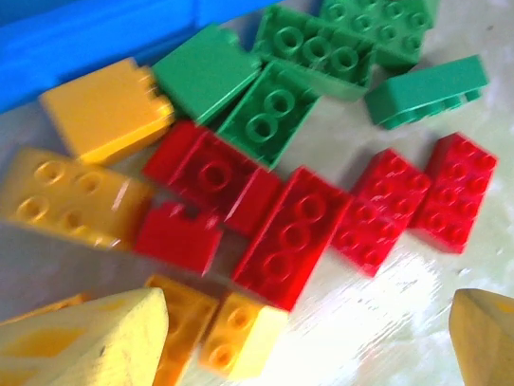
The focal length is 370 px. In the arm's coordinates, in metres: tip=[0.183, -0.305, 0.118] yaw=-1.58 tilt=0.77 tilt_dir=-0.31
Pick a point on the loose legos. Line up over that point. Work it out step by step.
Loose legos: pixel (284, 233)
Going straight down, the gripper lands at: (260, 267)
Gap right in the picture: about 0.012 m
Gap up in the picture: about 0.016 m
Picture right, in the arm's axes = (cos(yaw), sin(yaw)) = (cos(-1.58), sin(-1.58)) = (-0.009, -1.000)
Picture up, in the arm's axes = (-sin(yaw), cos(yaw)) = (1.000, -0.009)
Move = gap right * picture right + gap up * picture up = 0.012 * (-0.009, -1.000) + 0.016 * (1.000, -0.009) = (0.016, -0.012) m
Goal = tip + move = (0.183, -0.305) + (0.016, -0.012) = (0.199, -0.317) m
Length of the move = sqrt(0.016^2 + (-0.012)^2) = 0.02000 m
Lined up to begin with (within 0.02 m)? 0.02000 >= 0.02, so no
